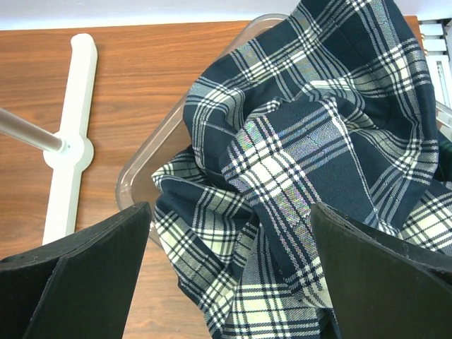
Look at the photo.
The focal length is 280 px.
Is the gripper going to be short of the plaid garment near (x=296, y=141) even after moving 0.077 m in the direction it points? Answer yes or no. No.
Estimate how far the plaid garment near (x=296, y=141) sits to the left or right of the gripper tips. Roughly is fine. The side-to-side move that centers the gripper on the plaid garment near (x=296, y=141) is 0.05 m right.
